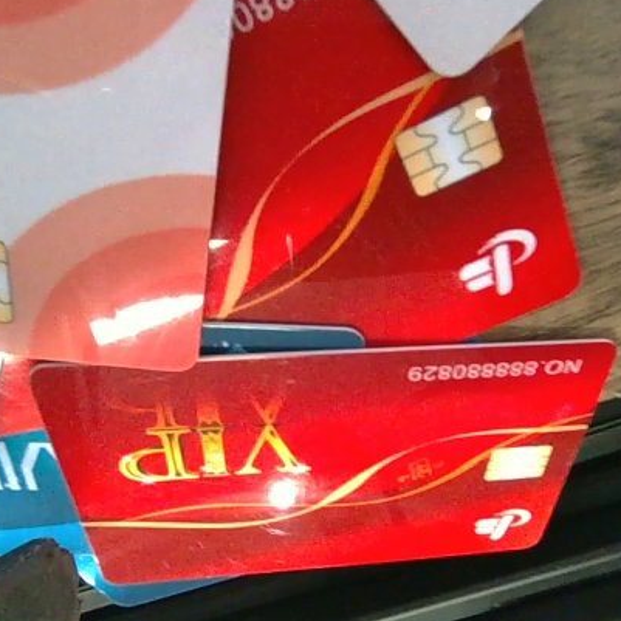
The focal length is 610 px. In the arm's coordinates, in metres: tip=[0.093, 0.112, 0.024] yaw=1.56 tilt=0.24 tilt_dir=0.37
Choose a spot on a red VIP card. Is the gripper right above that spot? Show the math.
Red VIP card: pixel (236, 465)
Going straight down, the gripper lands at: (350, 499)
Error right in the picture ≈ -0.019 m
Error up in the picture ≈ 0.012 m
Picture right, in the arm's axes = (cos(yaw), sin(yaw)) = (cos(1.56), sin(1.56)) = (0.011, 1.000)
Picture up, in the arm's axes = (-sin(yaw), cos(yaw)) = (-1.000, 0.011)
Move = error right × picture right + error up × picture up = -0.019 × (0.011, 1.000) + 0.012 × (-1.000, 0.011) = (-0.012, -0.019) m
Goal = tip + move = (0.093, 0.112) + (-0.012, -0.019) = (0.081, 0.093) m
Distance to move = √((-0.012)² + (-0.019)²) = 0.022 m
Lined up (within 0.02 m)? 0.022 ≥ 0.02, so no
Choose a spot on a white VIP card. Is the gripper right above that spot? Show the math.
White VIP card: pixel (452, 27)
Going straight down, the gripper lands at: (350, 499)
Error right in the picture ≈ 0.011 m
Error up in the picture ≈ 0.075 m
Picture right, in the arm's axes = (cos(yaw), sin(yaw)) = (cos(1.56), sin(1.56)) = (0.011, 1.000)
Picture up, in the arm's axes = (-sin(yaw), cos(yaw)) = (-1.000, 0.011)
Move = error right × picture right + error up × picture up = 0.011 × (0.011, 1.000) + 0.075 × (-1.000, 0.011) = (-0.075, 0.012) m
Goal = tip + move = (0.093, 0.112) + (-0.075, 0.012) = (0.018, 0.124) m
Distance to move = √((-0.075)² + 0.012²) = 0.076 m
Lined up (within 0.02 m)? 0.076 ≥ 0.02, so no
